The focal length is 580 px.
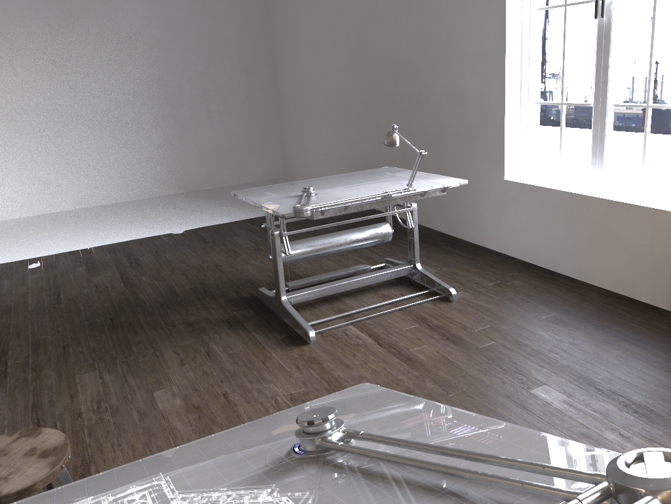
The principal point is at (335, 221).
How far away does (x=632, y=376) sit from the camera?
279 cm

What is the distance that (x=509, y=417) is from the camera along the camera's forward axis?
2541mm

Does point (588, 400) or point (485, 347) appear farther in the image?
point (485, 347)

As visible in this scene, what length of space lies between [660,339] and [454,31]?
9.17 ft

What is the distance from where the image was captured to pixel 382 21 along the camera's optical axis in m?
5.59

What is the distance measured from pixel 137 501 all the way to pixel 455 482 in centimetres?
64

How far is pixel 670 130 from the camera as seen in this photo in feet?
23.2

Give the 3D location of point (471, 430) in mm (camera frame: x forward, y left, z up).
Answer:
(1161, -272, -417)

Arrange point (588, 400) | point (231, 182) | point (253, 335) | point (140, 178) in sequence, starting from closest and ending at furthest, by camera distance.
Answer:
point (588, 400)
point (253, 335)
point (140, 178)
point (231, 182)

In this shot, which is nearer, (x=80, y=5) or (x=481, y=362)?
(x=481, y=362)

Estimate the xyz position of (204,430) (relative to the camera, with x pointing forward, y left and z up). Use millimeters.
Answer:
(2590, 586, -930)

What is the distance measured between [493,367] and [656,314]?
3.91 ft

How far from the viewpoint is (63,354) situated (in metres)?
3.41

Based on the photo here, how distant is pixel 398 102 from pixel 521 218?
1818 mm

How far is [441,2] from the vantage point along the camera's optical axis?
4777 millimetres

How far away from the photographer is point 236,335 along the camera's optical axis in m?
3.50

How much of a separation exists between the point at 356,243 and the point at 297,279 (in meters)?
0.60

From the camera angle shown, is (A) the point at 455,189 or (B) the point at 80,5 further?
(B) the point at 80,5

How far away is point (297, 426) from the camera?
4.67 feet

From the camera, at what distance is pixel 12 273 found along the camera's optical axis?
497cm

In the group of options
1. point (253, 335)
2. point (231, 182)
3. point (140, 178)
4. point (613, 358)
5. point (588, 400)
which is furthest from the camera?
point (231, 182)

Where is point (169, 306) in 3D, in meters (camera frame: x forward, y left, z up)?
(4.01, 1.15, -0.59)

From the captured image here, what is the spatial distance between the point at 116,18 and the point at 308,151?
2.85 meters
